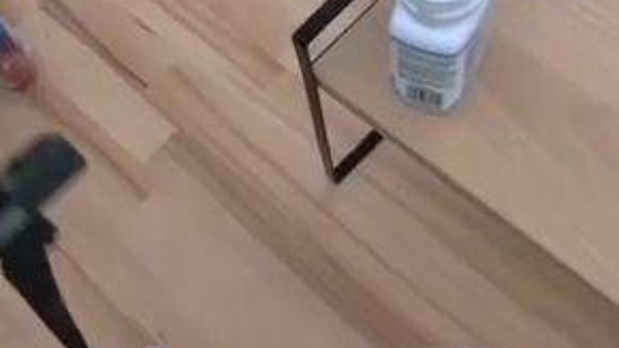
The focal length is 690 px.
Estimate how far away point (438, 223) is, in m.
0.499
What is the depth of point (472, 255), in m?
0.487
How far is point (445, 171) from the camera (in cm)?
35.4
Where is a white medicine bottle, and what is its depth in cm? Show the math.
Position in the image: (442, 5)
Edge pixels: (394, 12), (485, 23)
Size in pixels = sqrt((485 - 394)^2 + (23 - 12)^2) = 92 px
Physical size ≈ 4.1 cm
Distance = focal length * physical size / size in pixels = 690 * 4.1 / 92 = 30.7 cm
